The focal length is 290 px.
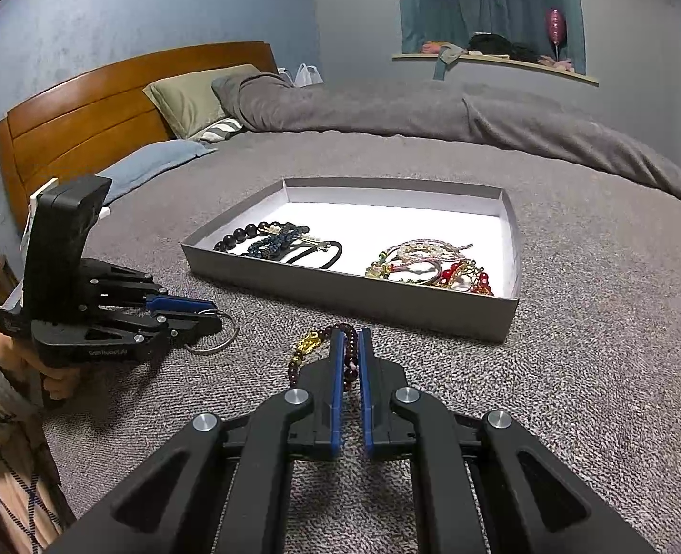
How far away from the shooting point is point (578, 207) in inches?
12.00

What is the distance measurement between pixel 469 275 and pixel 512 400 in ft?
0.338

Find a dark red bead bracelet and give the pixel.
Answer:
[308, 342]

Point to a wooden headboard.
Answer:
[89,117]

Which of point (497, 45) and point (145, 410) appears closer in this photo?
point (145, 410)

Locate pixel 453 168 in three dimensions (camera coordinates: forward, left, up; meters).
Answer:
(0.461, -0.196, 0.188)

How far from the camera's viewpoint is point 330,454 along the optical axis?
6.7 centimetres

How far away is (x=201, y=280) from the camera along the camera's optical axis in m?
0.264

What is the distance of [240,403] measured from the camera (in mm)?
152

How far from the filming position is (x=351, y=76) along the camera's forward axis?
207.8 cm

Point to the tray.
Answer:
[352, 299]

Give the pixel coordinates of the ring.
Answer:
(228, 336)

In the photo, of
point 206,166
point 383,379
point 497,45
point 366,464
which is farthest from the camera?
point 497,45

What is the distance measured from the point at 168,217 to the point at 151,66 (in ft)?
4.051

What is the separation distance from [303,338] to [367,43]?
254.6 cm

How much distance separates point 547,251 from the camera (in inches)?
9.13

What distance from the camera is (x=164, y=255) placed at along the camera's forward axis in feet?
1.064

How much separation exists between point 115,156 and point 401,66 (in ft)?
6.813

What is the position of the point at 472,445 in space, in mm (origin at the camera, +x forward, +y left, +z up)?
(64, -35, -46)

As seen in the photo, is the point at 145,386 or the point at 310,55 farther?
the point at 310,55

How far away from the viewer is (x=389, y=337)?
0.181 meters
